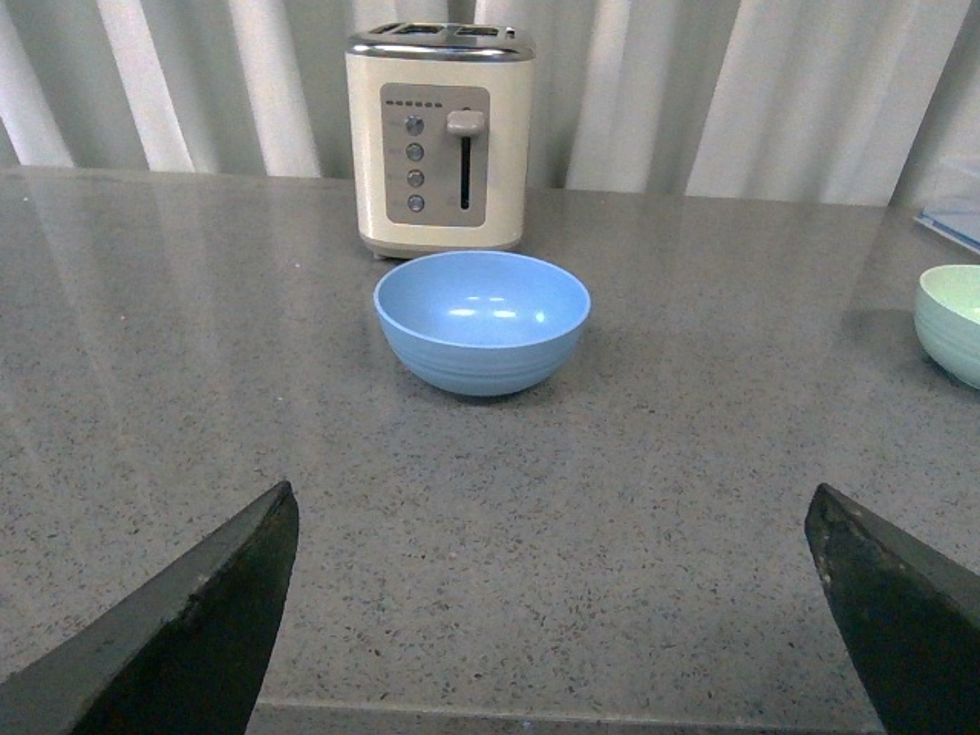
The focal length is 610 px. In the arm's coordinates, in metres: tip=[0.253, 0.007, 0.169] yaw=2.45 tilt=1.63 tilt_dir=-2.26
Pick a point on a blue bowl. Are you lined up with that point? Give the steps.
Blue bowl: pixel (483, 320)
Where the gripper would land if it went straight down: below the picture
Offset right in the picture ≈ -0.009 m
Offset up in the picture ≈ 0.334 m
Picture right, in the arm's axes = (cos(yaw), sin(yaw)) = (cos(2.45), sin(2.45)) = (-0.770, 0.638)
Picture up, in the arm's axes = (-sin(yaw), cos(yaw)) = (-0.638, -0.770)
Move = offset right × picture right + offset up × picture up = -0.009 × (-0.770, 0.638) + 0.334 × (-0.638, -0.770) = (-0.206, -0.263) m
Goal = tip + move = (0.253, 0.007) + (-0.206, -0.263) = (0.047, -0.256) m
Length of the move = √((-0.206)² + (-0.263)²) = 0.334 m
Lined up (within 0.02 m)? 0.334 ≥ 0.02, so no
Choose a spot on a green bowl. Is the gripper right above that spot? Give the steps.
Green bowl: pixel (953, 320)
Where the gripper would land if it went straight down: below the picture
Offset right in the picture ≈ 0.291 m
Offset up in the picture ≈ 0.280 m
Picture right, in the arm's axes = (cos(yaw), sin(yaw)) = (cos(2.45), sin(2.45)) = (-0.770, 0.638)
Picture up, in the arm's axes = (-sin(yaw), cos(yaw)) = (-0.638, -0.770)
Move = offset right × picture right + offset up × picture up = 0.291 × (-0.770, 0.638) + 0.280 × (-0.638, -0.770) = (-0.403, -0.030) m
Goal = tip + move = (0.253, 0.007) + (-0.403, -0.030) = (-0.150, -0.023) m
Length of the move = √((-0.403)² + (-0.030)²) = 0.404 m
Lined up (within 0.02 m)? 0.404 ≥ 0.02, so no
